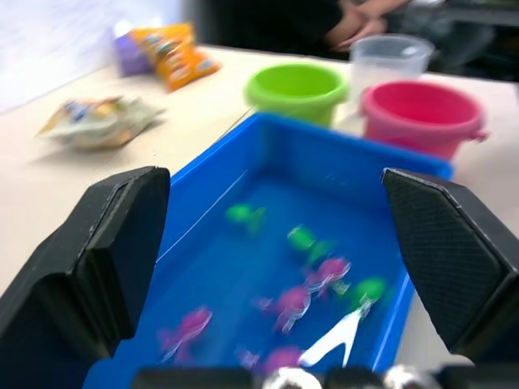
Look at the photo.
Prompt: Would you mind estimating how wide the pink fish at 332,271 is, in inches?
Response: My estimate is 0.7 inches.

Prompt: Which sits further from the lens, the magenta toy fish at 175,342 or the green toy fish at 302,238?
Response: I'd go with the green toy fish.

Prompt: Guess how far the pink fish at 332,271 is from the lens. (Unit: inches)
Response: Roughly 9.8 inches from the viewpoint.

